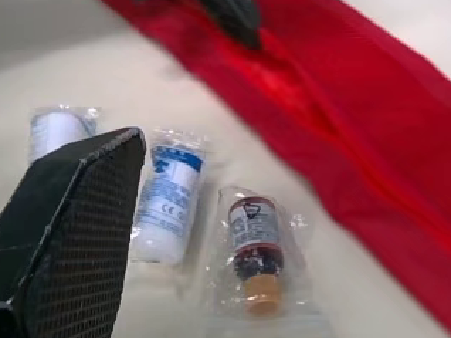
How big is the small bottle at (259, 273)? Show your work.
Real size ≈ 6.4 cm
Opposite edges: (252, 198), (263, 315)
Apparent size = √((263 - 252)² + (315 - 198)²) = 118 px
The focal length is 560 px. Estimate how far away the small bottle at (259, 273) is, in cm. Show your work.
Depth = focal length × real size / apparent size = 560 × 6.4 / 118 = 30.4 cm
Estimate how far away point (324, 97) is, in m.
0.40
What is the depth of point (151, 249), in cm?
29.4
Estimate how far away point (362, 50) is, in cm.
45.2
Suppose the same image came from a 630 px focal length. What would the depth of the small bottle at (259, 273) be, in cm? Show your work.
Depth = focal length × real size / apparent size = 630 × 6.4 / 118 = 34.2 cm
